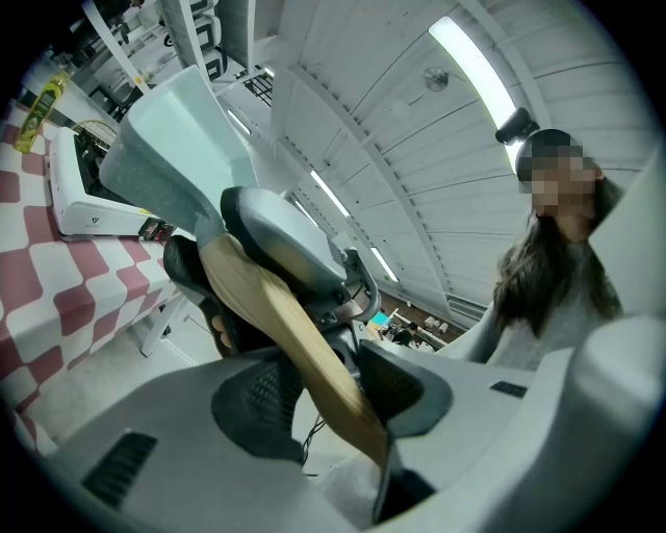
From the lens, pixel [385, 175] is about 206 centimeters away.
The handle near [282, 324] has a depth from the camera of 8 centimeters.
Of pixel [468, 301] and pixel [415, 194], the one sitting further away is pixel [468, 301].
